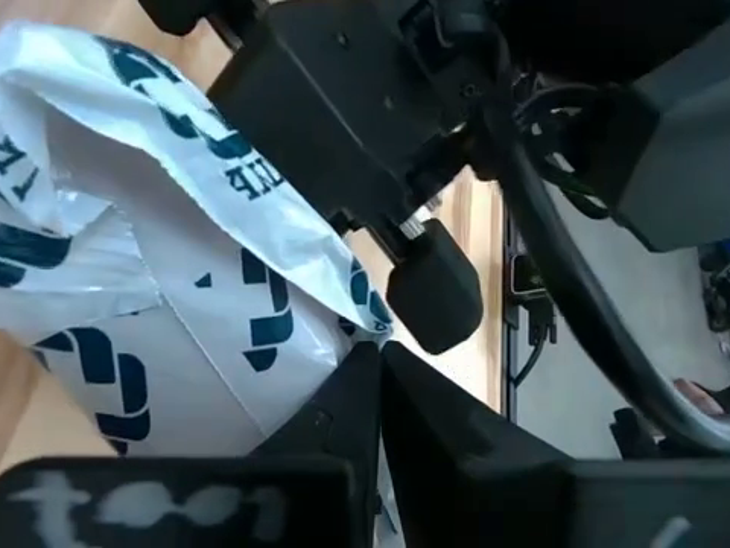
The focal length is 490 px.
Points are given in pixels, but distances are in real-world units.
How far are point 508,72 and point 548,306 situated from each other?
1.048 ft

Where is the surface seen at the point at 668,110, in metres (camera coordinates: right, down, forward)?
(0.059, -0.032, 0.099)

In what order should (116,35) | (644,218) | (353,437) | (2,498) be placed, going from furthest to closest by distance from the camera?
(116,35)
(644,218)
(353,437)
(2,498)

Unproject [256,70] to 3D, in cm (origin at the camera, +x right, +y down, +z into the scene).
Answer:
(-2.6, -4.8, 11.6)

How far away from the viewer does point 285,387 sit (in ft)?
0.312

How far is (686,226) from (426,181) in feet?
0.215

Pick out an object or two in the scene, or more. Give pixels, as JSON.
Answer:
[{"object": "packet", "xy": [336, 323]}]

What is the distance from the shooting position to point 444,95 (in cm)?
14.4

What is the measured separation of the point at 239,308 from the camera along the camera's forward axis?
0.298ft

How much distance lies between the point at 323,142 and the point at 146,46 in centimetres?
18.0

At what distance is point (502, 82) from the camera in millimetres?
138

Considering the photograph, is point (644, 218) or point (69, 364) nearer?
point (69, 364)

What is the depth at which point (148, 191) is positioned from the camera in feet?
0.274

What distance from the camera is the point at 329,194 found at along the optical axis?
128mm

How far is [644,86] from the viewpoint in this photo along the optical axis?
0.101 metres

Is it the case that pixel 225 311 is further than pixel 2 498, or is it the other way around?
pixel 225 311

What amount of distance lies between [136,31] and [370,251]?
18.3 cm

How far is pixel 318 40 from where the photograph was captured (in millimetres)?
118
